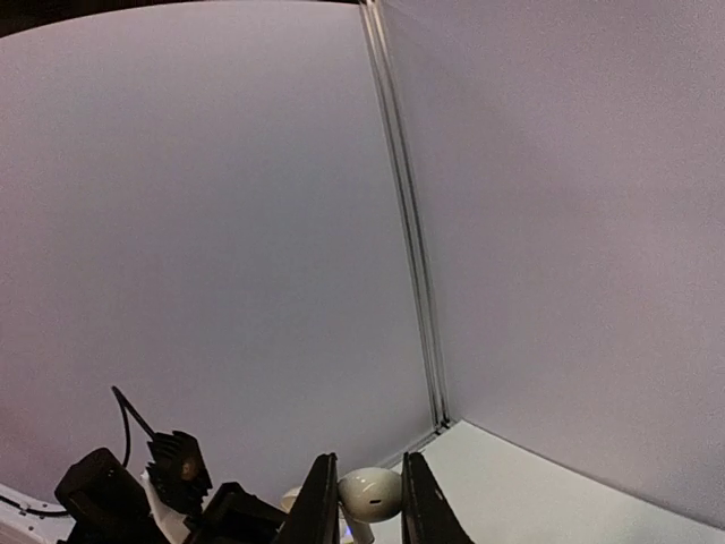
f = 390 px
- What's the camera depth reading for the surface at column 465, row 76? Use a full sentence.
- Seen from the camera, the surface at column 465, row 76 lies at a depth of 0.562 m.
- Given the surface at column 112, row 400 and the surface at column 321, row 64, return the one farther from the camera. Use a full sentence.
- Between the surface at column 112, row 400 and the surface at column 321, row 64, the one lying at greater depth is the surface at column 321, row 64.
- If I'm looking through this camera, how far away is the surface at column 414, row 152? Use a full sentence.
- The distance from the camera to the surface at column 414, row 152 is 0.718 m.
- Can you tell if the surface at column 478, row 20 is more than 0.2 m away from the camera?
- yep
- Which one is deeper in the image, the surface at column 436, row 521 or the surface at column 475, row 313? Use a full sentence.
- Of the surface at column 475, row 313 and the surface at column 436, row 521, the camera is farther from the surface at column 475, row 313.
